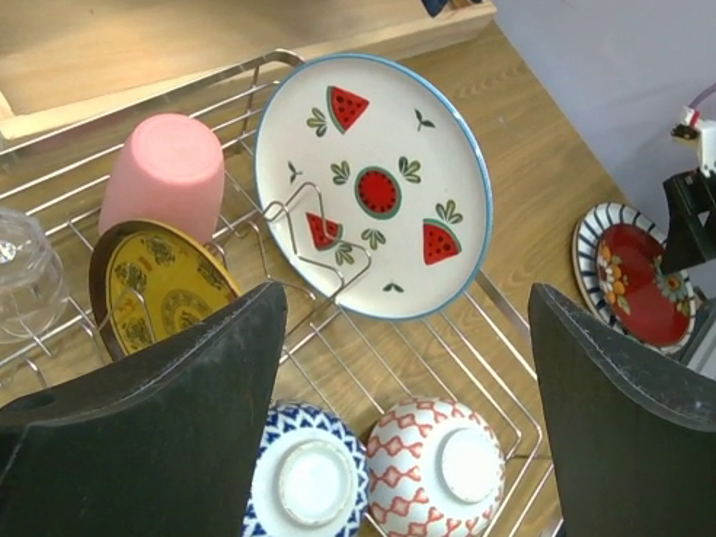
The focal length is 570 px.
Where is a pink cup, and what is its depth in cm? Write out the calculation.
Pixel: (169, 179)
Opposite edges: (159, 222), (169, 113)
Size in pixels = √((169 − 159)² + (222 − 113)²) = 109 px
Physical size ≈ 6.7 cm
Depth = focal length × physical size ÷ size in pixels = 570 × 6.7 ÷ 109 = 35.0 cm
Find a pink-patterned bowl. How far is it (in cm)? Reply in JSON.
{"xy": [434, 450], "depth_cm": 40.6}
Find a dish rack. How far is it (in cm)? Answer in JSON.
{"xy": [349, 363], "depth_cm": 48.4}
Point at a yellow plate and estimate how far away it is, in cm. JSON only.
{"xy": [150, 259], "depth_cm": 35.2}
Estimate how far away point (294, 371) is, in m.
0.457
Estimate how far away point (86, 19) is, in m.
0.490
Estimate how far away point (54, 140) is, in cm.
35.7
